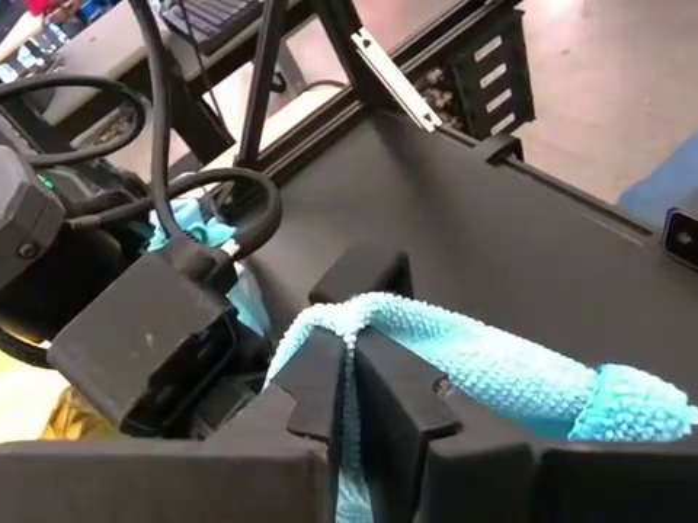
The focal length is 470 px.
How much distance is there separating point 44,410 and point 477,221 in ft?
1.338

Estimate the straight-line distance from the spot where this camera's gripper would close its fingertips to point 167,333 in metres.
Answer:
0.064

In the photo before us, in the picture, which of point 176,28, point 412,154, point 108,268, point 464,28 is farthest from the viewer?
point 176,28

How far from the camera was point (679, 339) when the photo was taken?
0.316 meters

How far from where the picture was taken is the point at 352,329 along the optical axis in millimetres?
97

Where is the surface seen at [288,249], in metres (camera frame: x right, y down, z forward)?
(-0.070, -0.014, 0.535)

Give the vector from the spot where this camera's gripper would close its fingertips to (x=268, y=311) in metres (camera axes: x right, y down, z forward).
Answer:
(-0.085, 0.032, 0.376)

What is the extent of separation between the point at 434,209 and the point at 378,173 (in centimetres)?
10.2

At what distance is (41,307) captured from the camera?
0.170m

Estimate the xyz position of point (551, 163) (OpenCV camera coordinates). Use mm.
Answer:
(596, -290, 1453)

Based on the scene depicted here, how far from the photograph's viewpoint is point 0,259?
0.489 ft

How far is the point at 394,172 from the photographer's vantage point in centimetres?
54.1

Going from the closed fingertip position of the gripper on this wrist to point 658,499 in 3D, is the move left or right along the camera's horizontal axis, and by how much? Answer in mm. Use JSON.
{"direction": "right", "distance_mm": 23}

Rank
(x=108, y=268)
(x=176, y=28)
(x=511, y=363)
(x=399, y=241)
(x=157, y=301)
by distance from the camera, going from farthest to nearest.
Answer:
(x=176, y=28), (x=399, y=241), (x=108, y=268), (x=157, y=301), (x=511, y=363)

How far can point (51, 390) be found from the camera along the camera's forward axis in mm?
373

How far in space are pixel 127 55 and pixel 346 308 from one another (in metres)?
0.873

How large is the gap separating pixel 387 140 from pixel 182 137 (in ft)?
1.788

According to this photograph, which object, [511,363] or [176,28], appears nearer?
[511,363]

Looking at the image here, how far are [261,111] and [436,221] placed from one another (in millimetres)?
261

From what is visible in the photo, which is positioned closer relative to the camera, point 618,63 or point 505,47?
point 505,47

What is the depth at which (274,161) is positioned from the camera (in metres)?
0.638

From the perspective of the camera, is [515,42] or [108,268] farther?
[515,42]

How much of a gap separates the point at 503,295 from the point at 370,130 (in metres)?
0.317

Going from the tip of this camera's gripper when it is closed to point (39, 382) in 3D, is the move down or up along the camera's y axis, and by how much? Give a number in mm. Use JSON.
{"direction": "down", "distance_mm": 82}

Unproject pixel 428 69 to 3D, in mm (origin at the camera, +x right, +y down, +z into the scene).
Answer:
(105, -259, 646)

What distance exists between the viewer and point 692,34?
5.070 ft

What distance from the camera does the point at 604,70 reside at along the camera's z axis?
1.612m
